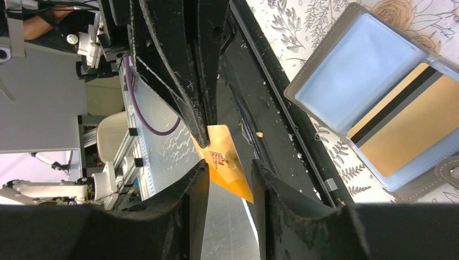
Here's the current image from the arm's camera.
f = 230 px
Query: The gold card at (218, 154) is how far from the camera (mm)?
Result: 167
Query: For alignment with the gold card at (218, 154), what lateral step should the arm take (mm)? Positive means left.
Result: 8
